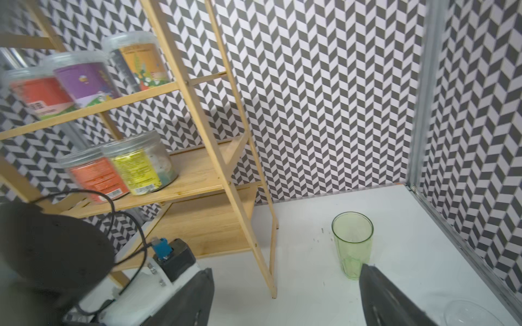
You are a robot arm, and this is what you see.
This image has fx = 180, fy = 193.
The forward distance from the fingertips along the gripper's pointing direction to the green cup at (352, 226) is 10.2 in.
From the fingertips, the distance to the lid at (124, 146) comes to 12.3 in.
The lateral offset of the green cup at (352, 226) from the gripper fingertips is 6.8 in to the right.
